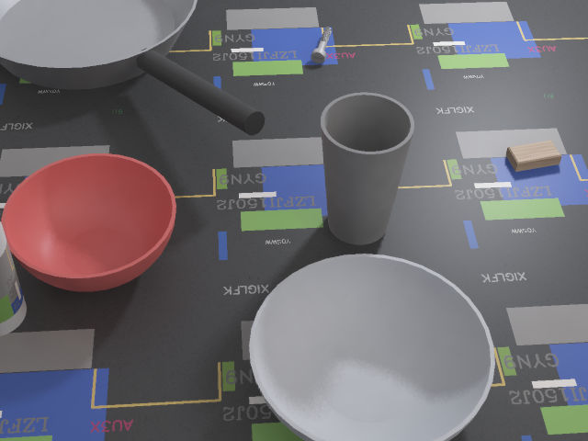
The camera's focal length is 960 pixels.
Prompt: The cup at (361, 173) or the bolt at (320, 51), which one's closer? Return JSON.
Response: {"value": "cup"}

Prompt: Check which of pixel (79, 4) and the bowl at (90, 220) is farther from the camera. Return JSON.
Response: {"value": "pixel (79, 4)"}

Prompt: From the camera's point of view, which is nearer: pixel (318, 306) or the block at (533, 155)? Return JSON.
Response: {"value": "pixel (318, 306)"}

Prompt: Pixel (229, 338) vs pixel (560, 76): is the first one nearer the camera? Return JSON.
Response: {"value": true}

Prompt: I want to know how far pixel (384, 288) is from the camera. Answer in inches. A rough figure will do. Return JSON.
Response: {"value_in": 29}

Prompt: What's the camera's distance to pixel (80, 372) (inches)? A rough figure will do. Return JSON.
Response: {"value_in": 28}

Prompt: How far from the camera would you say pixel (145, 4) is (inches)? A rough figure will do. Return JSON.
Response: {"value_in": 41}

